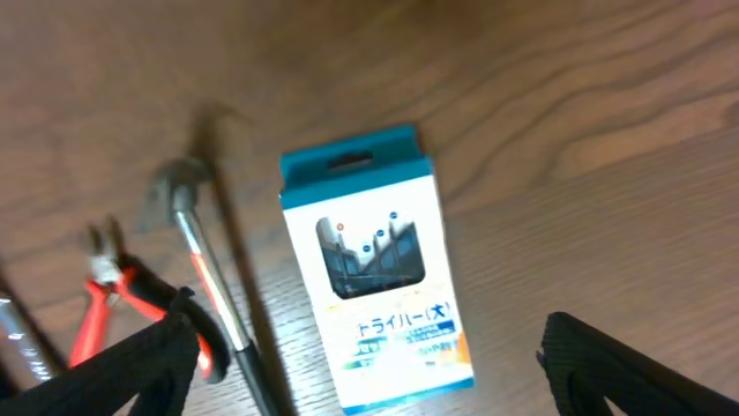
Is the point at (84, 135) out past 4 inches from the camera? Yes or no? yes
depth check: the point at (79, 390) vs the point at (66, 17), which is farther the point at (66, 17)
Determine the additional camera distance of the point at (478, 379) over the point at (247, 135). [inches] around 1.3 inches
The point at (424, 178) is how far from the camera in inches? around 7.1 inches
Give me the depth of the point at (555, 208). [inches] around 8.3 inches
